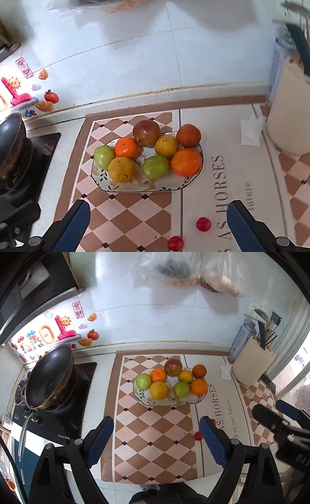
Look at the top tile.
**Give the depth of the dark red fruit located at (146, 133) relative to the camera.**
17.3 in

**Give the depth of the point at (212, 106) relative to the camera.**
22.1 in

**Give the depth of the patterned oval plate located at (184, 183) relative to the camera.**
15.5 in

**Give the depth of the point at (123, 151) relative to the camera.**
17.8 in

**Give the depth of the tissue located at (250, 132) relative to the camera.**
17.4 in

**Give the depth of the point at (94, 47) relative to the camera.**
18.7 in

